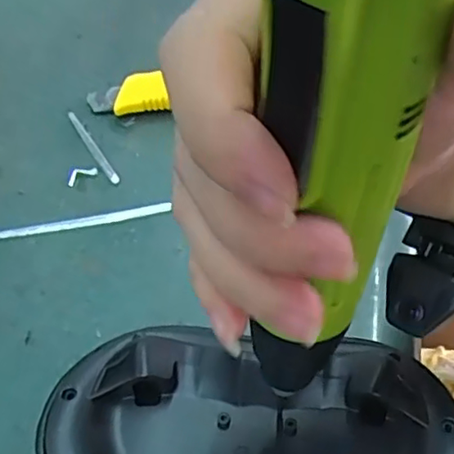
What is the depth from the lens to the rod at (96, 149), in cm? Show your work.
Edge pixels: (68, 112), (117, 185)
Real size parallel to the image plane ≈ 6.3 cm
Apparent size = sqrt((117 - 68)^2 + (185 - 112)^2) = 88 px
Focal length ≈ 610 px
Distance from the camera = focal length * real size / apparent size = 610 * 6.3 / 88 = 43.7 cm
